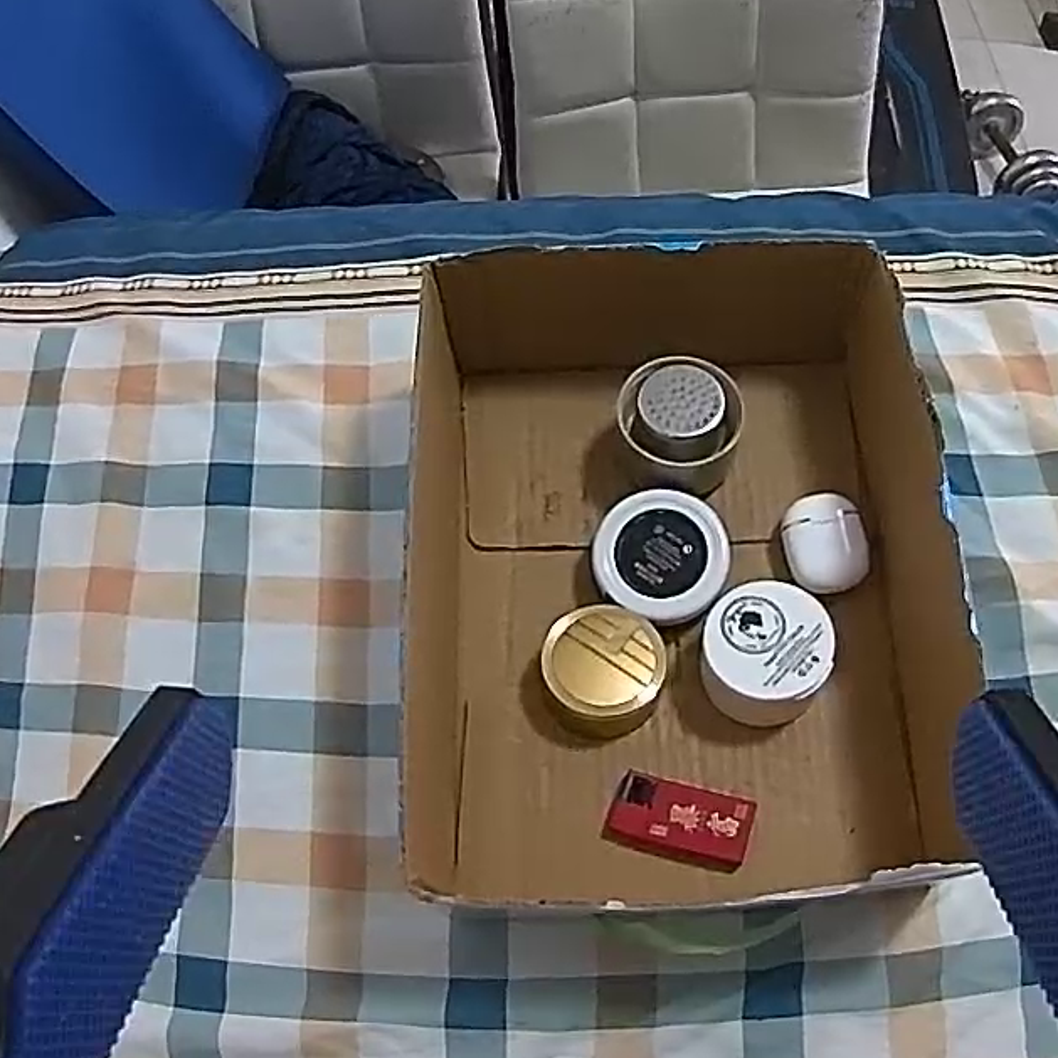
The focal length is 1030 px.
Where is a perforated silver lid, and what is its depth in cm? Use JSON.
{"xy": [677, 424], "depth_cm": 56.0}
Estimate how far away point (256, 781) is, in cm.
51.8
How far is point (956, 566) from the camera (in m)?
0.458
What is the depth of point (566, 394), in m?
0.636
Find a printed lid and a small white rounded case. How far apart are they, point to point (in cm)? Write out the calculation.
Printed lid: pixel (766, 651), depth ≈ 50.8 cm
Small white rounded case: pixel (825, 542), depth ≈ 55.9 cm
Gap in the image plane ≈ 6.4 cm
Depth gap = 55.9 - 50.8 = 5.1 cm
Straight-line distance = sqrt(gap in the image plane^2 + depth gap^2) = sqrt(6.4^2 + 5.1^2) = 8.2 cm
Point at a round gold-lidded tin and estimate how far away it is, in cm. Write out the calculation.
Pixel: (606, 668)
Opposite edges: (557, 620), (649, 712)
Size in the image = sqrt((649 - 557)^2 + (712 - 620)^2) = 130 px
Real size ≈ 6.8 cm
Distance = focal length * real size / size in the image = 1030 * 6.8 / 130 = 53.9 cm
